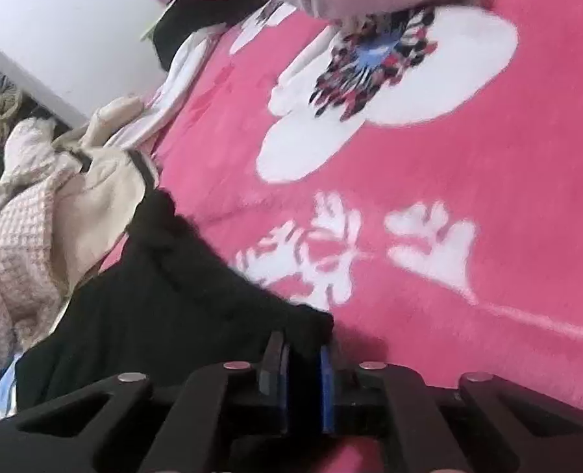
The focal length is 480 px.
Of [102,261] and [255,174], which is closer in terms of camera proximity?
[255,174]

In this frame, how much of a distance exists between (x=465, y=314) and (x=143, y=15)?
1.727 metres

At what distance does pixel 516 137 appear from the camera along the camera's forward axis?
0.162 metres

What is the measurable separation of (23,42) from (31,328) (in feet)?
4.506

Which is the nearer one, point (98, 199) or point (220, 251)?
point (220, 251)

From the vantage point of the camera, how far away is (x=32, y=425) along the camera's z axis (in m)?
0.068

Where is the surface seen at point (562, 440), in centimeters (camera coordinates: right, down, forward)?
(4.1, 3.1, 6.0)

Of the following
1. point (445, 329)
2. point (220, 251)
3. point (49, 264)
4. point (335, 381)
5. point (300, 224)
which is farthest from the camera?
point (49, 264)

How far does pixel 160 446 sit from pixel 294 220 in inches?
7.18

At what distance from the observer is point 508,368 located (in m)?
0.118

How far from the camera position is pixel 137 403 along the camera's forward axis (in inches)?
3.07

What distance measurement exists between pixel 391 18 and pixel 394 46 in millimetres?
33

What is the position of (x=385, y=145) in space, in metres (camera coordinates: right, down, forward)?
(0.044, -0.043, 0.222)

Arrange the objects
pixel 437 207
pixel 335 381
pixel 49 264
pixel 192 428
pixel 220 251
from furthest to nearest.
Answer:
1. pixel 49 264
2. pixel 220 251
3. pixel 437 207
4. pixel 335 381
5. pixel 192 428

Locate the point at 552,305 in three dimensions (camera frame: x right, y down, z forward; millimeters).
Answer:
(71, 19, 119)

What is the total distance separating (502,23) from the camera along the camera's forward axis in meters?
0.205

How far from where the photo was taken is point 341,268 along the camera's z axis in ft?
0.629

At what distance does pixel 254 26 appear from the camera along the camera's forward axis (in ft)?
1.916

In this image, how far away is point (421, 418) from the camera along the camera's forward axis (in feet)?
0.243

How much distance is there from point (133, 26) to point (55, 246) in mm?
1349

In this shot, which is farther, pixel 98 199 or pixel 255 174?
pixel 98 199

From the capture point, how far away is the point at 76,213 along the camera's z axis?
1.605ft

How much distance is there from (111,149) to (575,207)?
50.9 cm
